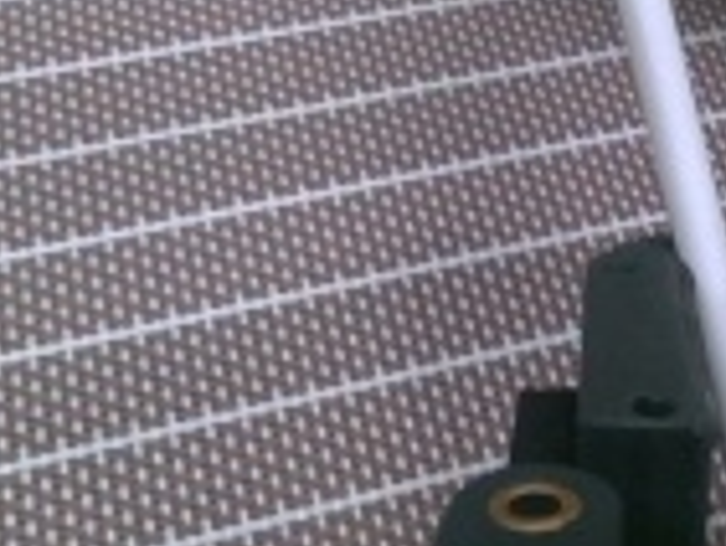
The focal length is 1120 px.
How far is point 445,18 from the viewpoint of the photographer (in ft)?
0.499

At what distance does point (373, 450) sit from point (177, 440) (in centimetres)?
2.1

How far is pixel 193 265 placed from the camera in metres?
0.139

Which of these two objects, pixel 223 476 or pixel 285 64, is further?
pixel 285 64

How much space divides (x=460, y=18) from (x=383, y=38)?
0.036 feet

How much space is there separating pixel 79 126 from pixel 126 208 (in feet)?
0.044

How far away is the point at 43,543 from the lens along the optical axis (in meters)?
0.126

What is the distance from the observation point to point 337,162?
0.471ft

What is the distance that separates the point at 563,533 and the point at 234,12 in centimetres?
10.6

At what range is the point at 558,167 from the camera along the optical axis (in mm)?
141

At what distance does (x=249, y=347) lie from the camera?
0.133m

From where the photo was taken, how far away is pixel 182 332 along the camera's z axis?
0.135m

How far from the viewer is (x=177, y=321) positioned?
0.136m

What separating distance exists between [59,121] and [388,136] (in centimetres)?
4.0

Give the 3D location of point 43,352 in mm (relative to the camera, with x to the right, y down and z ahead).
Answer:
(-34, 9, 135)

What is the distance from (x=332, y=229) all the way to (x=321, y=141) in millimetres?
13

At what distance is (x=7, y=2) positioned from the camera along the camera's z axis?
0.157 meters

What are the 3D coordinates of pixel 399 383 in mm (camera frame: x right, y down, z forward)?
(5, 13, 130)

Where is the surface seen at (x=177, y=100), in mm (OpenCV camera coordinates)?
(-22, -22, 149)
